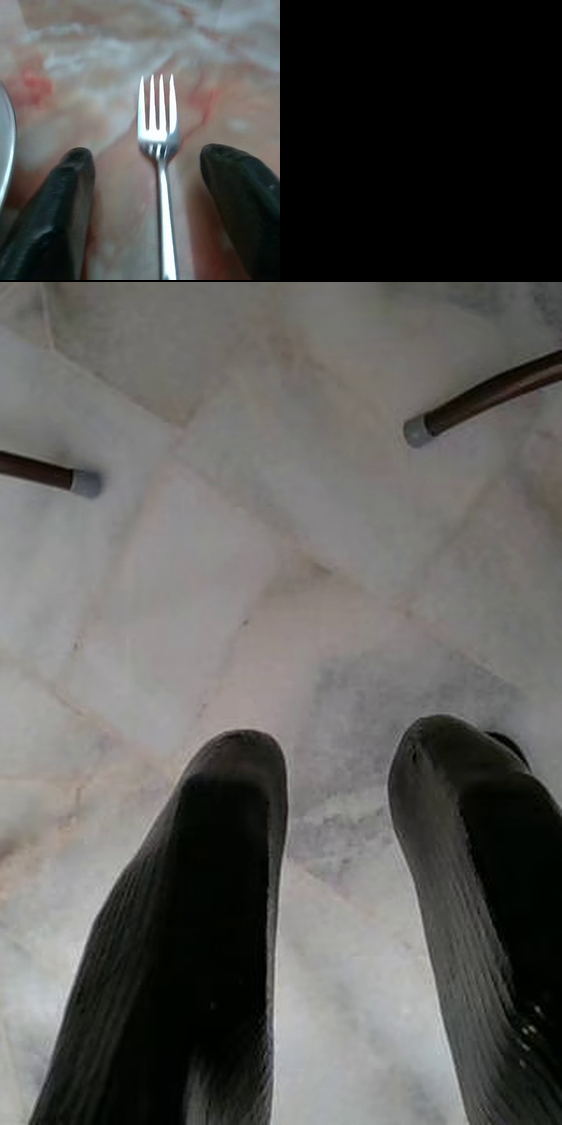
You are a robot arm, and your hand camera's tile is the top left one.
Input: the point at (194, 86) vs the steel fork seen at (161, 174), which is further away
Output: The point at (194, 86) is more distant.
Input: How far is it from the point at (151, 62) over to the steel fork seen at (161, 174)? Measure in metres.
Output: ~0.112m
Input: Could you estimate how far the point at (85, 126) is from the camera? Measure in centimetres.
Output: The depth is 14.3cm.
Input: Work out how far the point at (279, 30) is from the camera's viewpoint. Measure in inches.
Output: 9.4in or so.
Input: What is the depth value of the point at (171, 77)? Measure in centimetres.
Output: The depth is 18.0cm.
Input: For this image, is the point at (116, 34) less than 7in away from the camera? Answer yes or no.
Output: no
